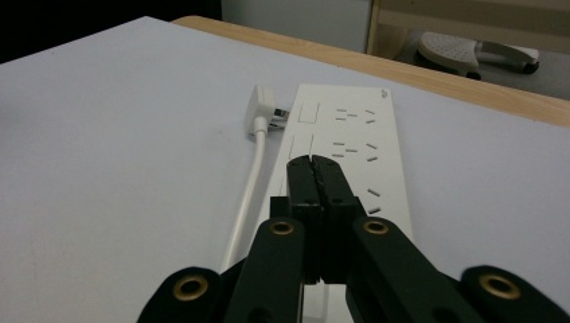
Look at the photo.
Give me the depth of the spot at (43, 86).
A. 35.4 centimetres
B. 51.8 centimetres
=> A.
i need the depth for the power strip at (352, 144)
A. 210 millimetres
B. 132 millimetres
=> A.
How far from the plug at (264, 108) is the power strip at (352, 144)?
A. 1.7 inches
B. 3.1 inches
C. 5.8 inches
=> B.
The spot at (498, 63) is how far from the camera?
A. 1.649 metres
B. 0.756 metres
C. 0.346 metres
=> A.
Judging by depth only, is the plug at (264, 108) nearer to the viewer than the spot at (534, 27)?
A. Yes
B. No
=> A.
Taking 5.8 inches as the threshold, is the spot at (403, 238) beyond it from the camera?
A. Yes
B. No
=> B.
